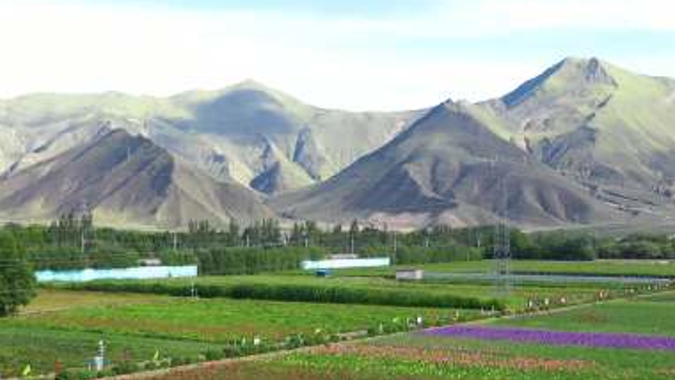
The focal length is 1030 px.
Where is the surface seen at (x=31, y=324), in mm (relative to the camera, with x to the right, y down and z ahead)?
(-20994, 9227, 71358)

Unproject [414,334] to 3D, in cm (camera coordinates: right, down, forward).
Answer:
(502, 941, 6662)

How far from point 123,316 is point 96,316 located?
1.91 m

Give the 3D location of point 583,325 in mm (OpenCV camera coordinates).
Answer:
(17099, 9438, 70836)

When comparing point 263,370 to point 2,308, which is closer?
point 263,370

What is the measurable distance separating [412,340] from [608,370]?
1672cm

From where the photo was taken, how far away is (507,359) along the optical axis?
52.8 m

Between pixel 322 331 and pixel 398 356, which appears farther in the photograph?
pixel 322 331

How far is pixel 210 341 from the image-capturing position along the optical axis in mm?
62561

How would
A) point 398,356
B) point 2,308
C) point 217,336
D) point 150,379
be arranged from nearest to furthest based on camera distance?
point 150,379 → point 398,356 → point 217,336 → point 2,308

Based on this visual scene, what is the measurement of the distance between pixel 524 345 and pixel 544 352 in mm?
3669

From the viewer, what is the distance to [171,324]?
235 ft

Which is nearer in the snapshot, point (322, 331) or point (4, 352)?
point (4, 352)

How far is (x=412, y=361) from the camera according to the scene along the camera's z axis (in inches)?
2064

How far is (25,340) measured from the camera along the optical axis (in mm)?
61155

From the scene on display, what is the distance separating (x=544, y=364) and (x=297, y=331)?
21559 mm

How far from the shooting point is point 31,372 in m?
48.1

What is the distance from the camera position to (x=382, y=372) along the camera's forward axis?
1902 inches

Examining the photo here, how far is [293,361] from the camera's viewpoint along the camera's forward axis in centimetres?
5253

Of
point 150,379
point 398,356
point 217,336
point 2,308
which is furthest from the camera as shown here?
point 2,308

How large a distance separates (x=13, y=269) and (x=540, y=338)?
132 feet

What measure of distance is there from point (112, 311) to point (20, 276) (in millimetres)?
7340

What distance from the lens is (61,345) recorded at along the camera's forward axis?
58889mm
